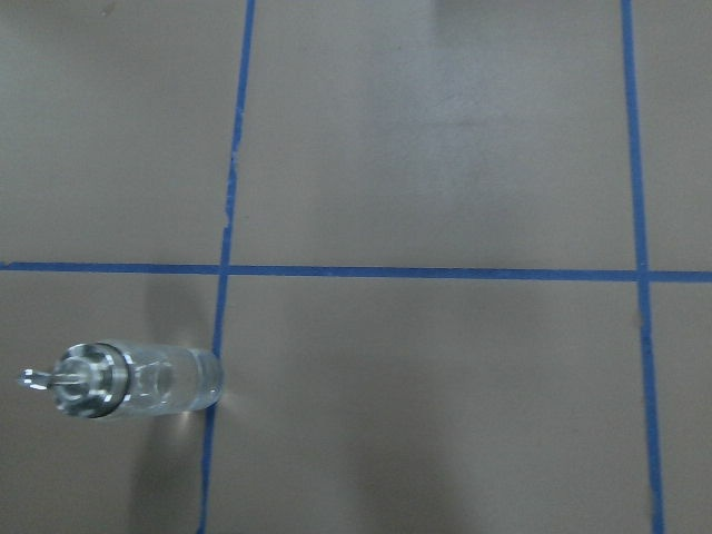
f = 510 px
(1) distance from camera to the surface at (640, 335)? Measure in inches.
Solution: 17.9 inches.
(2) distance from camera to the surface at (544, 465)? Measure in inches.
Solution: 17.6 inches.
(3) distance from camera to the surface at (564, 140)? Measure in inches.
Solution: 19.6 inches.
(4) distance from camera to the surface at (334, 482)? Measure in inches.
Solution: 18.7 inches.
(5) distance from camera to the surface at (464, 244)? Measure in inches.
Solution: 19.5 inches.
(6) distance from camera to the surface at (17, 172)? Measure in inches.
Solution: 23.6 inches.
